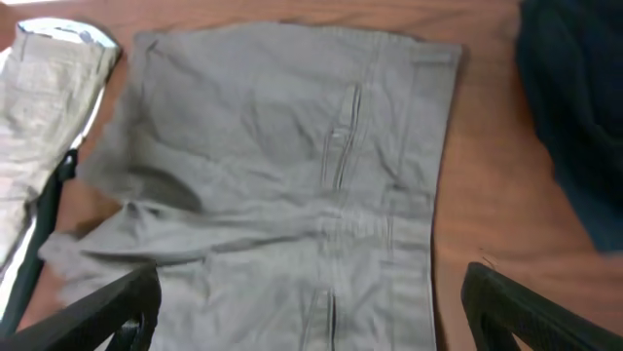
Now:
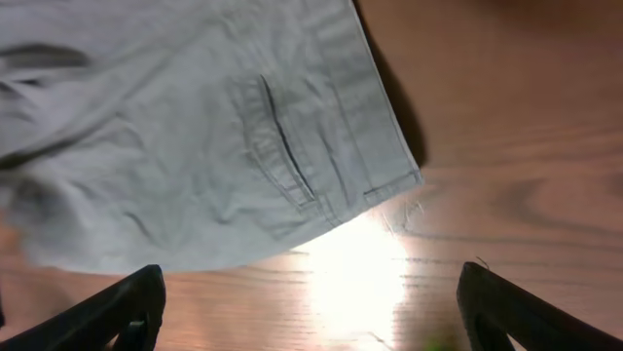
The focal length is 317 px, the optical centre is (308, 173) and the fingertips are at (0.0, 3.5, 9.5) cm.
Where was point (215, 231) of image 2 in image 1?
out of view
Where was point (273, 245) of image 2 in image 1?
out of view
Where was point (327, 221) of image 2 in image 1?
out of view
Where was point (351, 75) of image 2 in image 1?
[412, 337]
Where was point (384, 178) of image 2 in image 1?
out of view
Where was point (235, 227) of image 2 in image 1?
out of view
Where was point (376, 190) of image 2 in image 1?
out of view
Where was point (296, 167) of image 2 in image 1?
out of view
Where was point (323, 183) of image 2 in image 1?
out of view
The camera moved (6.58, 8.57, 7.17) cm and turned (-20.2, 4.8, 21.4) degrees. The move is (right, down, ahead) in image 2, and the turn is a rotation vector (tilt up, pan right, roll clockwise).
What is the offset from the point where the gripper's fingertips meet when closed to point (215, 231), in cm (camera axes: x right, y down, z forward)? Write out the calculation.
Match in image 1: out of view, so can't triangulate
Estimated depth ≈ 31.1 cm
Right of the camera = (x - centre x) × depth / focal length = (215 - 308) × 31.1 / 317 = -9.1 cm
Down from the camera = (y - centre y) × depth / focal length = (231 - 173) × 31.1 / 317 = 5.7 cm
Offset = (right, down, depth) - fingertips = (-9.1, 5.7, 31.1) - (0.0, 3.5, 9.5) = (-9.1, 2.2, 21.6) cm
Is that point where the fingertips would close? no
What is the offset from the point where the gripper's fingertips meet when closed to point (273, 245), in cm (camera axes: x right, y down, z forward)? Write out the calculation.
Match in image 1: out of view, so can't triangulate
Estimated depth ≈ 29.8 cm
Right of the camera = (x - centre x) × depth / focal length = (273 - 308) × 29.8 / 317 = -3.3 cm
Down from the camera = (y - centre y) × depth / focal length = (245 - 173) × 29.8 / 317 = 6.8 cm
Offset = (right, down, depth) - fingertips = (-3.3, 6.8, 29.8) - (0.0, 3.5, 9.5) = (-3.3, 3.3, 20.3) cm
Is that point where the fingertips would close? no
